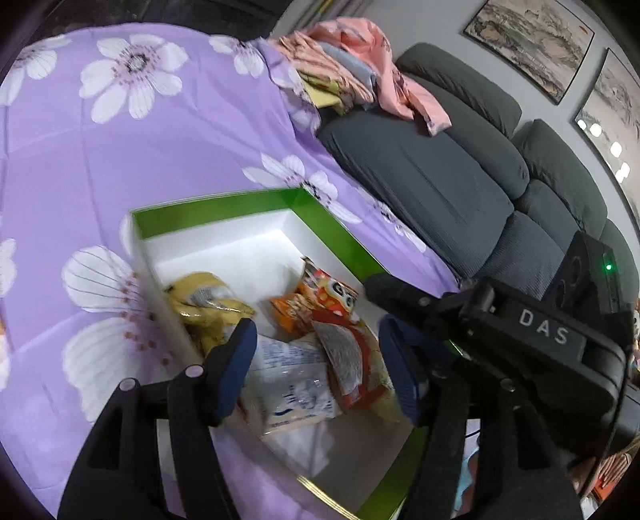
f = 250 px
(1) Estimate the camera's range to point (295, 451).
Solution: Approximately 14.8cm.
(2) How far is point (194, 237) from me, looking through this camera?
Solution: Maybe 21.5cm.
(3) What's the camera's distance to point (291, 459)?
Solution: Estimated at 14.1cm.
